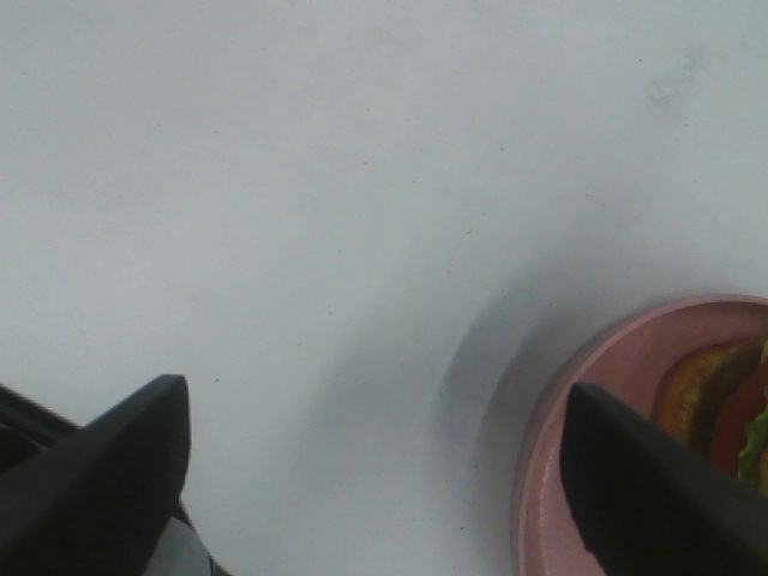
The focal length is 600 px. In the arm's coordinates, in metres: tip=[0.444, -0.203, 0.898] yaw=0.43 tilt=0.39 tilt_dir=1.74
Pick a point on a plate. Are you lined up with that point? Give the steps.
Plate: pixel (618, 371)
Where the gripper would land: (341, 338)
Error right in the image ~ 0.119 m
Error up in the image ~ -0.012 m
Image right, in the arm's axes = (cos(yaw), sin(yaw)) = (cos(0.43), sin(0.43)) = (0.909, 0.417)
Image up, in the arm's axes = (-sin(yaw), cos(yaw)) = (-0.417, 0.909)
Move = error right * image right + error up * image up = 0.119 * (0.909, 0.417) + (-0.012) * (-0.417, 0.909) = (0.113, 0.039) m
Target = tip + move = (0.444, -0.203) + (0.113, 0.039) = (0.557, -0.164) m
Length of the move = sqrt(0.113**2 + 0.039**2) = 0.120 m
Lined up (within 0.02 m)? 0.120 >= 0.02, so no
